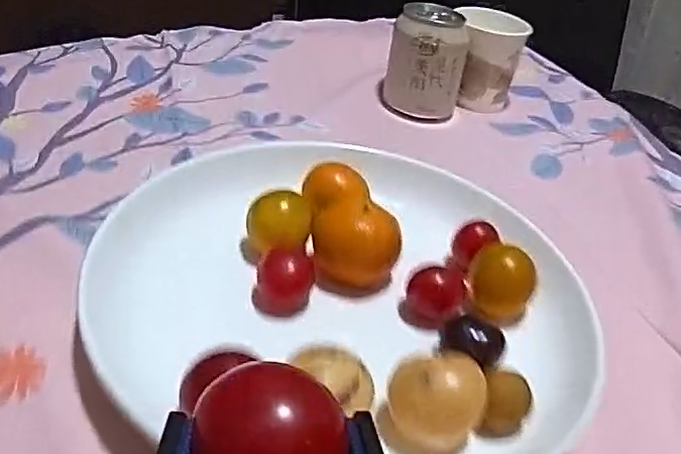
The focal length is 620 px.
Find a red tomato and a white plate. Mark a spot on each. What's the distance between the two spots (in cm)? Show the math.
Red tomato: at (266, 427), depth ≈ 10.5 cm
White plate: at (165, 281), depth ≈ 31.5 cm
Difference in the image plane ≈ 5.7 cm
Depth difference = 31.5 - 10.5 = 21.0 cm
Straight-line distance = √(difference in the image plane² + depth difference²) = √(5.7² + 21.0²) = 21.8 cm
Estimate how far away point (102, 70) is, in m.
0.53
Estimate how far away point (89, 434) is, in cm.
25.4
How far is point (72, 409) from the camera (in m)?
0.26
